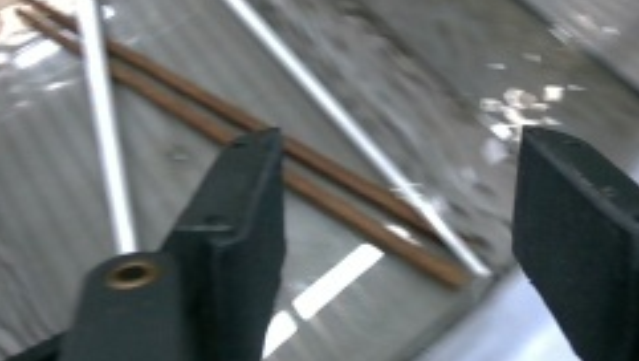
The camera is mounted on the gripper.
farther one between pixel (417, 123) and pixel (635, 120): Pixel (417, 123)
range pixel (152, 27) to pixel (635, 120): 0.22 metres
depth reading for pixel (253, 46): 0.28 metres
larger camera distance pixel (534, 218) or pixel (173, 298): Pixel (534, 218)
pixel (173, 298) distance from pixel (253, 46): 0.23 metres
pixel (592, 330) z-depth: 0.08 metres
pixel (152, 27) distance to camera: 0.29 metres
